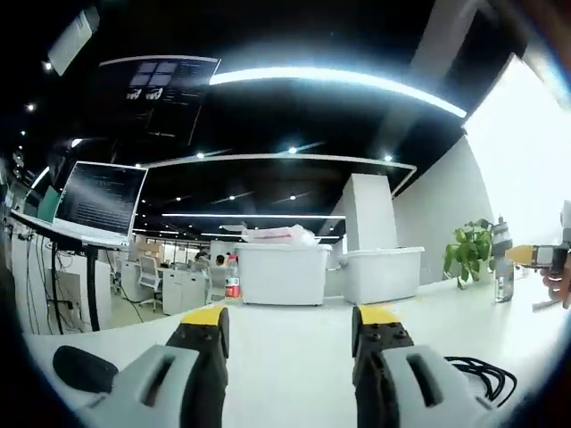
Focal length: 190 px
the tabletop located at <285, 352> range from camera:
27cm
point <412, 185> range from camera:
335cm
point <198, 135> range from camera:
260cm
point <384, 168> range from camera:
327cm
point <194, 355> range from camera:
5cm
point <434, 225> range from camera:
261cm
